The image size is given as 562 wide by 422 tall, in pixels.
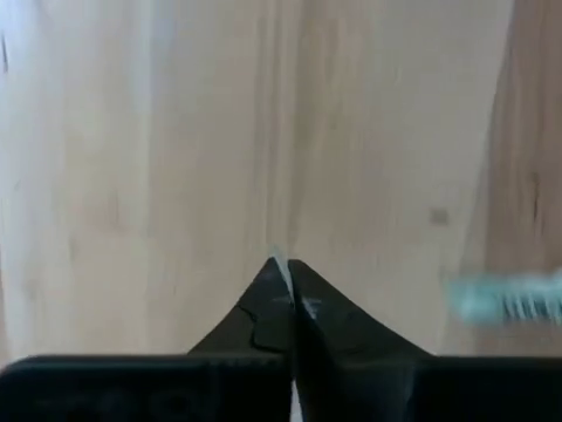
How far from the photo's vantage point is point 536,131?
0.137 meters

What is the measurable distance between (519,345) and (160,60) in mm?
182

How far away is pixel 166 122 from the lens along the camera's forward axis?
0.160 meters

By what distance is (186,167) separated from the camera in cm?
16.2

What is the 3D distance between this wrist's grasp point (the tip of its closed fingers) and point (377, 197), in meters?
0.059

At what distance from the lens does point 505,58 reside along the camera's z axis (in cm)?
13.4

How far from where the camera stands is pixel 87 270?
0.180 m

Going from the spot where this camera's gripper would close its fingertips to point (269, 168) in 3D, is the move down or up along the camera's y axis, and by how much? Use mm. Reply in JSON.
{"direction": "up", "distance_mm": 38}

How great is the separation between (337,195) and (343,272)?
3.2 centimetres

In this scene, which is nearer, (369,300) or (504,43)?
(504,43)

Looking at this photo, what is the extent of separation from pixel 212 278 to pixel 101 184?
68 mm

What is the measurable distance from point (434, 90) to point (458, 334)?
0.094m

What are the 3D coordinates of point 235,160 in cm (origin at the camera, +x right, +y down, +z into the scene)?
(-1.9, -2.1, 15.7)

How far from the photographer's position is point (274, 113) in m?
0.151

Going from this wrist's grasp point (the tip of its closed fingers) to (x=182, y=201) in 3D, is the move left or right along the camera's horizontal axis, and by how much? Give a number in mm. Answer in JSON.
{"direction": "left", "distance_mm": 46}

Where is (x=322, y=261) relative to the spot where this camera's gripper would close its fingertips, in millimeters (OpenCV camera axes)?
(14, 1, 49)

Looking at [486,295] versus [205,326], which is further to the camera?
[205,326]

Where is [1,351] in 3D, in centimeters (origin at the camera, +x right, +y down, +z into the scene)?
(-15.7, 7.9, 20.0)

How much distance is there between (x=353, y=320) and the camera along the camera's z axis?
0.235 feet

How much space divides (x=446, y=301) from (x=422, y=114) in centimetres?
7.3

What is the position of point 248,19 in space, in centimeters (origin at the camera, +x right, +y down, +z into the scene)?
(-1.3, -7.4, 14.6)

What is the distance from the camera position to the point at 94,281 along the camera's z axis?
18.1cm

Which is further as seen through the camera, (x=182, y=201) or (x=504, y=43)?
(x=182, y=201)

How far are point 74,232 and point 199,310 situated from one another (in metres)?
0.072

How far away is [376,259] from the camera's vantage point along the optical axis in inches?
6.08
